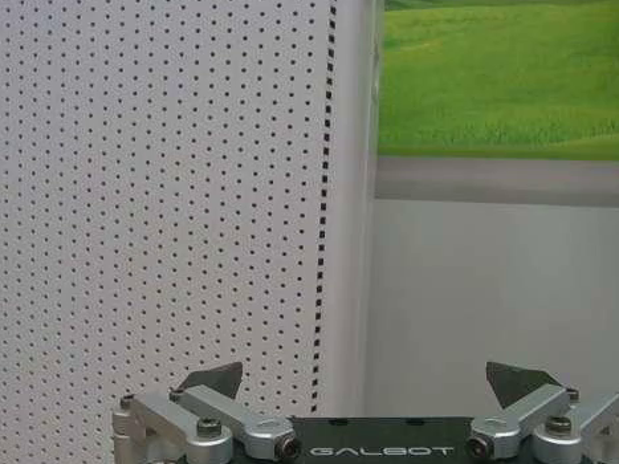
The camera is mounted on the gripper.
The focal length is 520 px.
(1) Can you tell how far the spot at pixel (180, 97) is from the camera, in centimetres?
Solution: 54.9 centimeters
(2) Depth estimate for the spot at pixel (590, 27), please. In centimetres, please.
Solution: 93.0 centimeters
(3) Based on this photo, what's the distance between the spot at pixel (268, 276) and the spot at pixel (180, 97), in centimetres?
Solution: 20.5 centimeters
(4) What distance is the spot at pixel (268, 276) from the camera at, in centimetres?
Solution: 53.7 centimeters
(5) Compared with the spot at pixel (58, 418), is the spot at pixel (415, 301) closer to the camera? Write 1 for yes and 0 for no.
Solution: 0
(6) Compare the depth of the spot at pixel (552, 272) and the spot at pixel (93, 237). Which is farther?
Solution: the spot at pixel (552, 272)
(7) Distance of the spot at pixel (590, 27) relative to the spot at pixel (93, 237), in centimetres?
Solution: 90.7 centimeters
